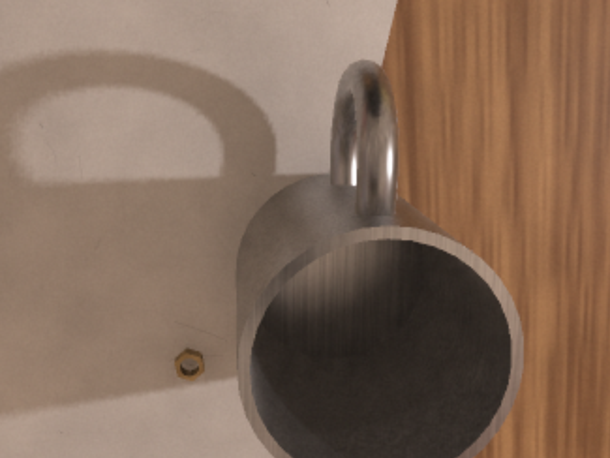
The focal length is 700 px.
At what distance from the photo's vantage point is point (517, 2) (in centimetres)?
23.5

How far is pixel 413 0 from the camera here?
0.232 m

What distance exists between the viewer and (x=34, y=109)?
22.7 centimetres

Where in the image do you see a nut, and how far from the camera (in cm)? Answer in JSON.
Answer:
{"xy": [190, 372], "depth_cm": 25.0}

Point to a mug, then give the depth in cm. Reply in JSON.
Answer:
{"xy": [368, 320], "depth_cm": 25.0}

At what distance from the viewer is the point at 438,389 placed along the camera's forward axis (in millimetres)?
204

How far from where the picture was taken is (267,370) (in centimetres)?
20.9
